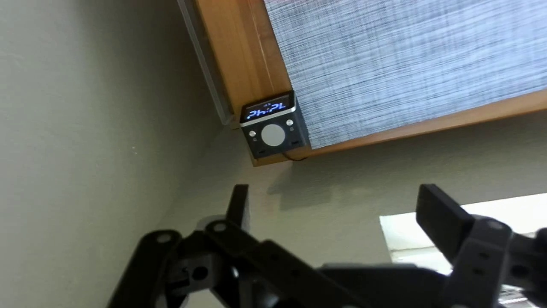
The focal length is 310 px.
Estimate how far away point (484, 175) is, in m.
0.530
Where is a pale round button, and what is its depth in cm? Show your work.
Position in the image: (273, 135)
Opposite edges: (264, 126), (281, 143)
Size in the image = sqrt((281 - 264)^2 + (143 - 126)^2) = 24 px
Physical size ≈ 4.0 cm
Depth = focal length * physical size / size in the image = 310 * 4.0 / 24 = 51.7 cm
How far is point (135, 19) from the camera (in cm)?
74.0
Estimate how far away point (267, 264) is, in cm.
8.8
